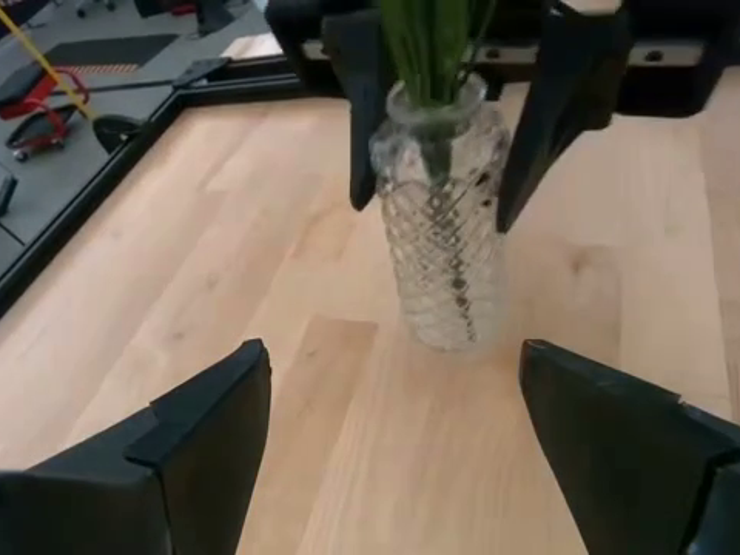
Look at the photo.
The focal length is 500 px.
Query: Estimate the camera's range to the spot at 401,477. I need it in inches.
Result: Its depth is about 10 in.
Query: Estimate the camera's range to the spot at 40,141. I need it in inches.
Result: Its depth is about 104 in.
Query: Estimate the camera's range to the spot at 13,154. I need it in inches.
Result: Its depth is about 107 in.
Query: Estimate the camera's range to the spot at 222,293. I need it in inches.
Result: Its depth is about 15 in.
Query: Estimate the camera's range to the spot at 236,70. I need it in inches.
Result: Its depth is about 24 in.
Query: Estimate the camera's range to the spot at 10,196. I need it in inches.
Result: Its depth is about 95 in.
